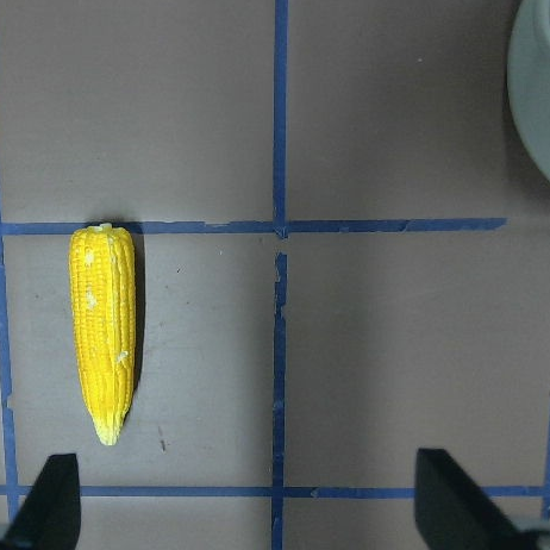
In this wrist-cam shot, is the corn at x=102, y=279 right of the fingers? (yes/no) No
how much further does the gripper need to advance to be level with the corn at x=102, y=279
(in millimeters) 265 mm
